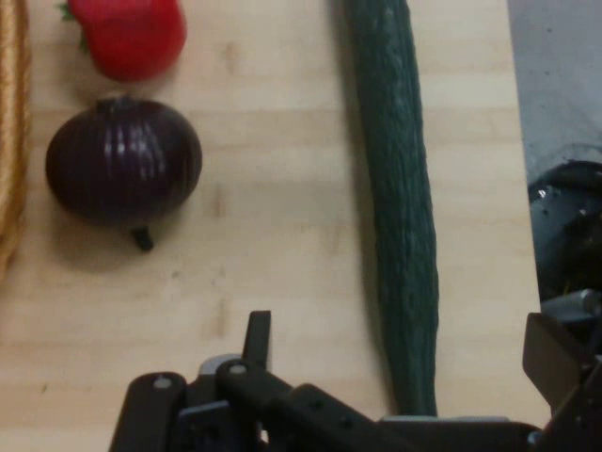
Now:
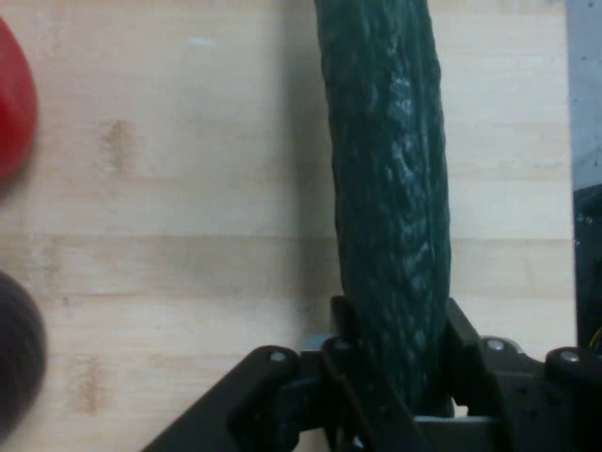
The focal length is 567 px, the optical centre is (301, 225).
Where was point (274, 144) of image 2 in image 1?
[327, 54]
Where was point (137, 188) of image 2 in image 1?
[243, 82]
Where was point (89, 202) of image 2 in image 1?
[213, 91]
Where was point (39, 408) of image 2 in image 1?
[185, 215]
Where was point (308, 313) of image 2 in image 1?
[352, 155]
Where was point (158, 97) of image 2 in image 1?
[254, 27]
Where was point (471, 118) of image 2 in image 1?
[451, 36]
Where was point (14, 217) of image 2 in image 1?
[167, 100]
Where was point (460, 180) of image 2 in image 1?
[446, 73]
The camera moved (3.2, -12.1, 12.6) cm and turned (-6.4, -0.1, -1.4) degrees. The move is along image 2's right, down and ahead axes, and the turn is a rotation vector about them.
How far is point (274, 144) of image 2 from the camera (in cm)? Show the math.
Same point in image 1: (327, 54)
Lens distortion: small
Corrected for the turn = (327, 54) rotated by (6.4, 0.1, 1.4) degrees = (334, -17)
Disparity in y = -17 − 144 = -161 px
Pixels from centre = -17 − 225 = -242 px
Depth = (focal length × move down − pixels from centre × move ahead) / disparity = (567 × (-12.1) − (-242) × 12.6) / (-161) = (-6860.7 − (-3049.2)) / (-161) = -3811.5 / (-161) = 23.7 cm
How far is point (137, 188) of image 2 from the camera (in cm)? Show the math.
Same point in image 1: (243, 82)
Lens distortion: small
Corrected for the turn = (243, 82) rotated by (6.4, 0.1, 1.4) degrees = (246, 11)
Disparity in y = 11 − 188 = -177 px
Pixels from centre = 11 − 225 = -214 px
Depth = (focal length × move down − pixels from centre × move ahead) / disparity = (567 × (-12.1) − (-214) × 12.6) / (-177) = (-6860.7 − (-2696.4)) / (-177) = -4164.3 / (-177) = 23.5 cm
